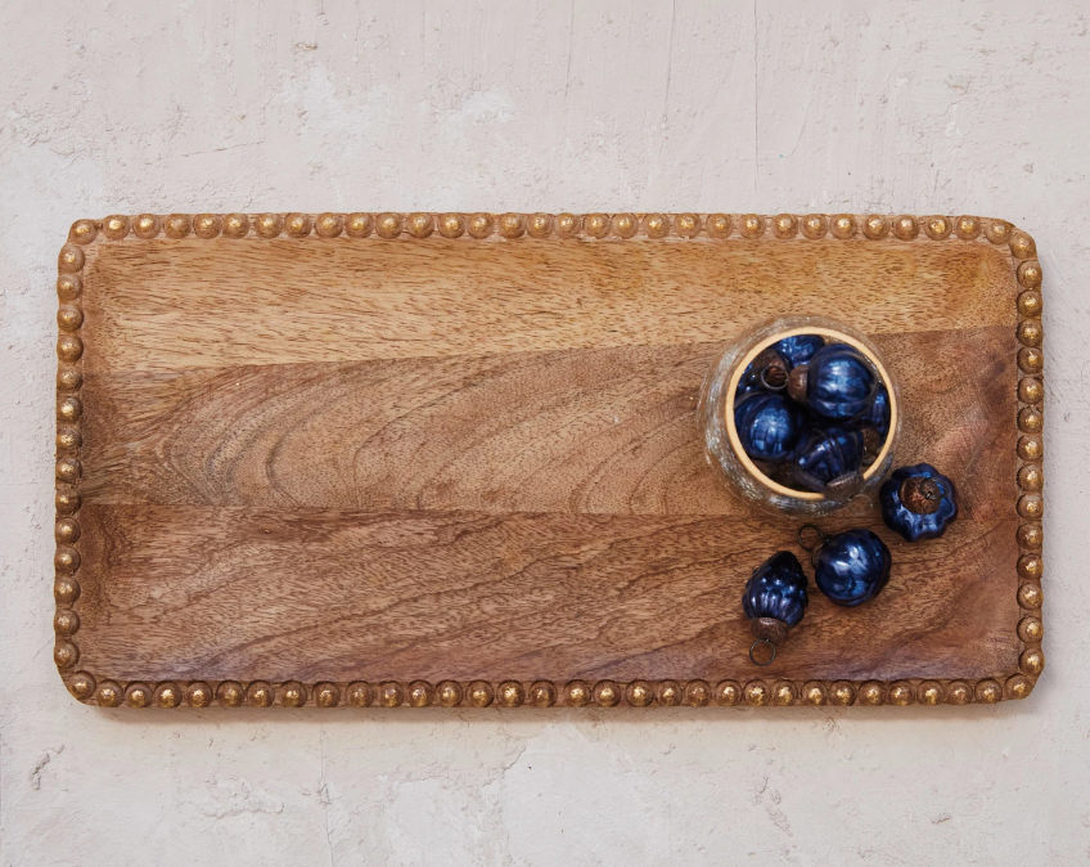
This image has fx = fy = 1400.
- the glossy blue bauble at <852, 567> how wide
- 2.9 centimeters.
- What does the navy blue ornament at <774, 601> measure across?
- 2.6 centimeters.
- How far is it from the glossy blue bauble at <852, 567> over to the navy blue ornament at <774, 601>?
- 3.3 centimeters.
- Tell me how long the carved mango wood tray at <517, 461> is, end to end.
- 39.8 centimeters.
